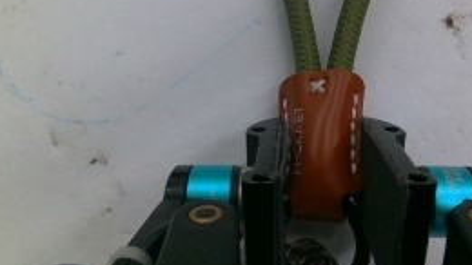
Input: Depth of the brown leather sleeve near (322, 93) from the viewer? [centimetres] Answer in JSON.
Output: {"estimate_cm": 9.0}
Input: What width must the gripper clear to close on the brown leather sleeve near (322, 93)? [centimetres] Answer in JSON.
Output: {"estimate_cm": 1.6}
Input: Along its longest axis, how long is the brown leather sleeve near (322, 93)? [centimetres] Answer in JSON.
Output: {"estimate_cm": 3.4}
